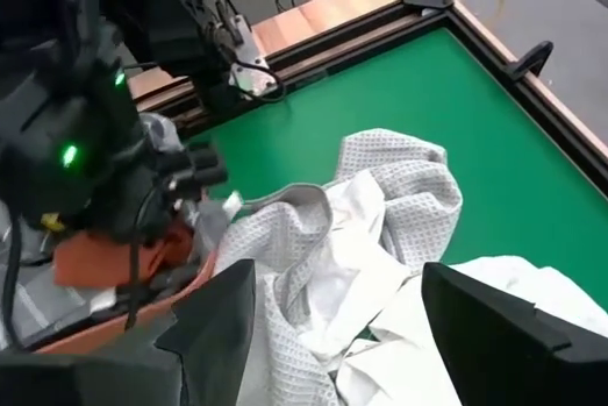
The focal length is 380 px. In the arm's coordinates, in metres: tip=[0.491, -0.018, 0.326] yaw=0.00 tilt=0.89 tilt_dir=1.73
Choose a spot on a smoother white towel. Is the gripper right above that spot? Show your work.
Smoother white towel: pixel (349, 251)
Spot straight below the gripper: (376, 377)
Gap right in the picture ≈ -0.017 m
Gap up in the picture ≈ 0.114 m
Picture right, in the arm's axes = (cos(yaw), sin(yaw)) = (cos(0.00), sin(0.00)) = (1.000, 0.000)
Picture up, in the arm's axes = (-sin(yaw), cos(yaw)) = (0.000, 1.000)
Move = gap right × picture right + gap up × picture up = -0.017 × (1.000, 0.000) + 0.114 × (0.000, 1.000) = (-0.017, 0.114) m
Target = tip + move = (0.491, -0.018) + (-0.017, 0.114) = (0.474, 0.096) m
Length of the move = √((-0.017)² + 0.114²) = 0.115 m
Lined up (within 0.02 m)? 0.115 ≥ 0.02, so no
